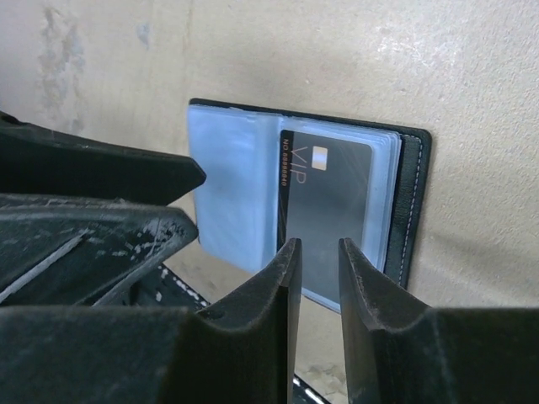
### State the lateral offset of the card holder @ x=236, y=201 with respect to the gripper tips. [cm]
left 5.0 centimeters

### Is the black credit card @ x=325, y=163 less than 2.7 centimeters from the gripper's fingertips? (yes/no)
no

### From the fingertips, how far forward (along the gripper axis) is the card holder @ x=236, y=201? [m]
0.057 meters

